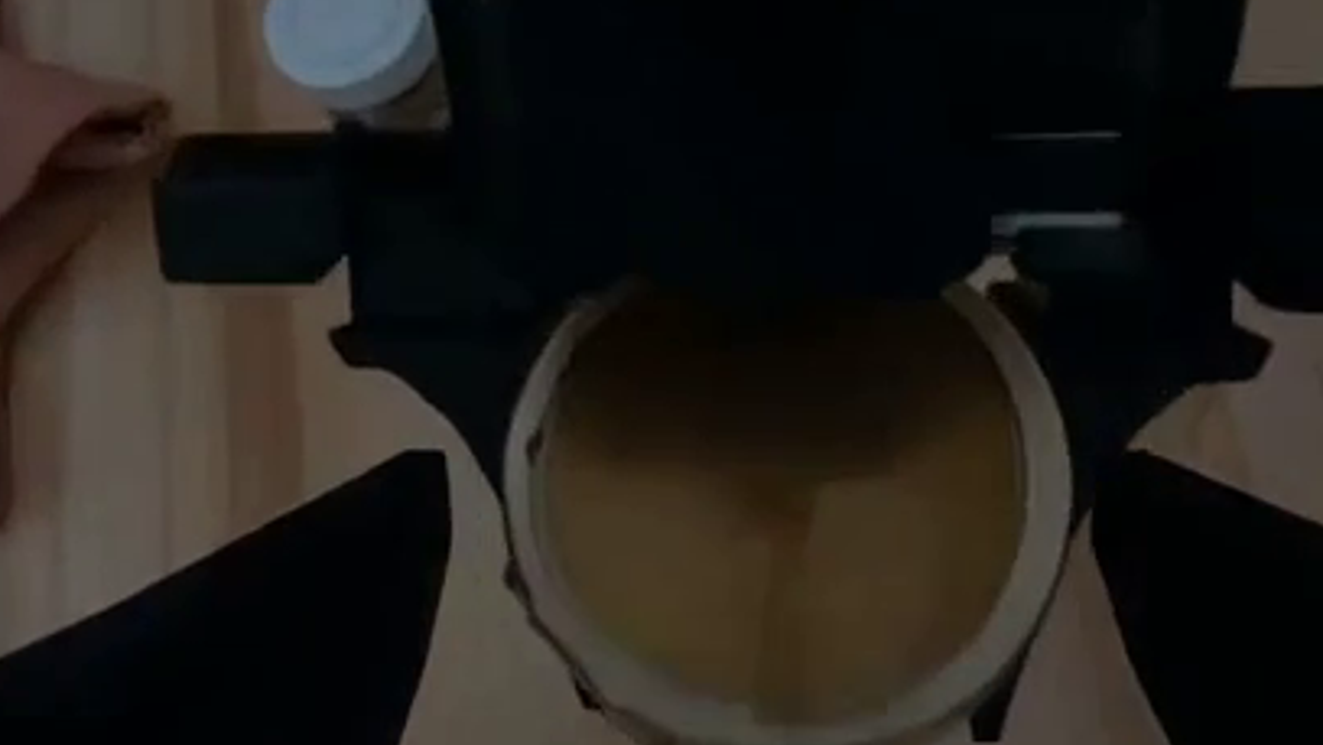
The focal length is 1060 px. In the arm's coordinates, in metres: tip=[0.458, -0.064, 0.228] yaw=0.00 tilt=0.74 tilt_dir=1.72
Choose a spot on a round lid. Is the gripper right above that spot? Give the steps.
Round lid: pixel (349, 30)
Going straight down, the gripper lands at: (784, 507)
Error right in the image ~ -0.114 m
Error up in the image ~ 0.151 m
Image right, in the arm's axes = (cos(yaw), sin(yaw)) = (cos(0.00), sin(0.00)) = (1.000, 0.000)
Image up, in the arm's axes = (-sin(yaw), cos(yaw)) = (0.000, 1.000)
Move = error right * image right + error up * image up = -0.114 * (1.000, 0.000) + 0.151 * (0.000, 1.000) = (-0.114, 0.151) m
New position = tip + move = (0.458, -0.064) + (-0.114, 0.151) = (0.344, 0.087) m
Length of the move = sqrt((-0.114)**2 + 0.151**2) = 0.189 m
Lined up (within 0.02 m)? 0.189 >= 0.02, so no
